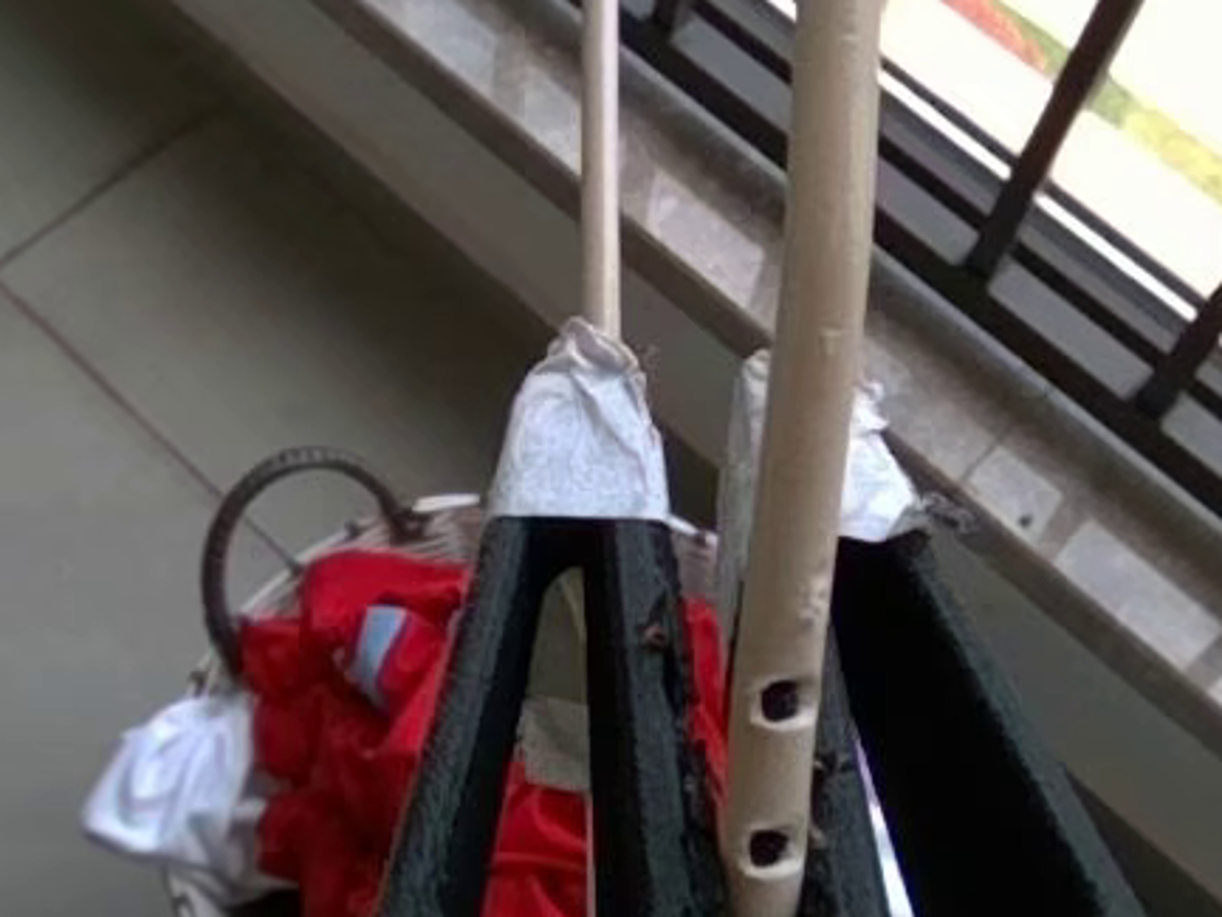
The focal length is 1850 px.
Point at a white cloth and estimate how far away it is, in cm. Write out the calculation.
Position in the image: (167, 802)
Endpoints: (82, 817), (253, 794)
Size in pixels = sqrt((253 - 82)^2 + (817 - 794)^2) = 173 px
Real size ≈ 8.2 cm
Depth = focal length * real size / size in pixels = 1850 * 8.2 / 173 = 87.7 cm
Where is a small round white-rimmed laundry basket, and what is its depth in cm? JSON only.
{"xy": [430, 529], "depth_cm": 98.7}
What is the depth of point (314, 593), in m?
0.937
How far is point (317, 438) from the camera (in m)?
1.358
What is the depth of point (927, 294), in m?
1.120
